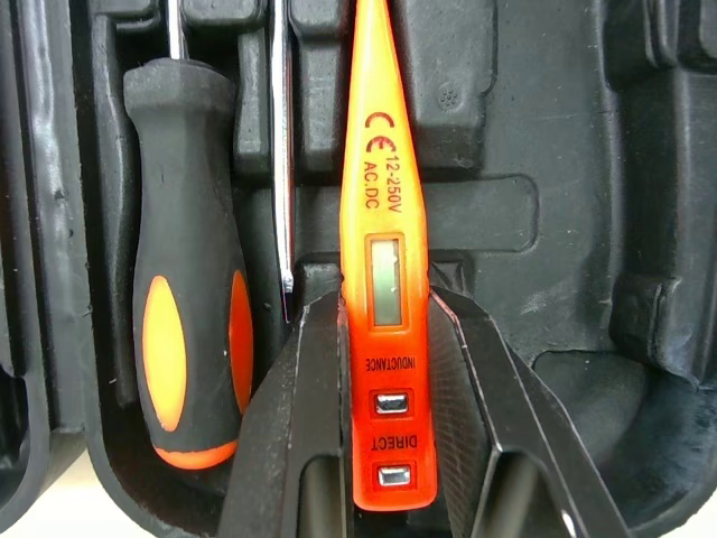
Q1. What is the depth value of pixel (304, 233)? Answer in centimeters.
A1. 10.8 cm

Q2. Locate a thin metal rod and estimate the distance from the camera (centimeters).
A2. (282, 168), 9.8 cm

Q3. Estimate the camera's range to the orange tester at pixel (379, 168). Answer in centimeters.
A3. 8.9 cm

